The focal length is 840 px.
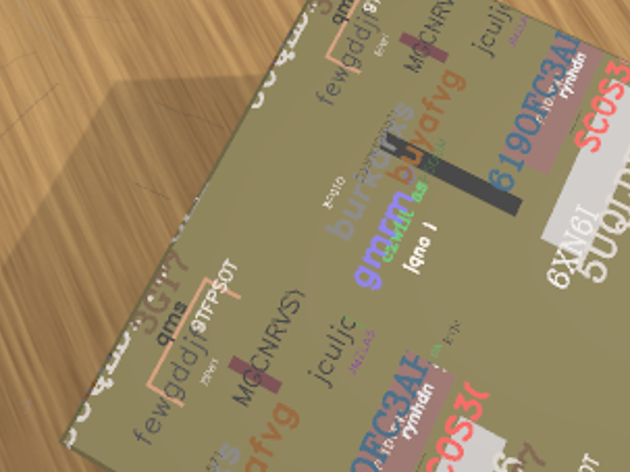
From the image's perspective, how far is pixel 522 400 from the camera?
0.132 meters

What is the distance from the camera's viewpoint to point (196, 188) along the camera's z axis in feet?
0.680

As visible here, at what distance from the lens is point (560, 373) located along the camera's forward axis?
0.133 metres

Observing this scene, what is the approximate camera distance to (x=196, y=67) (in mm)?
212
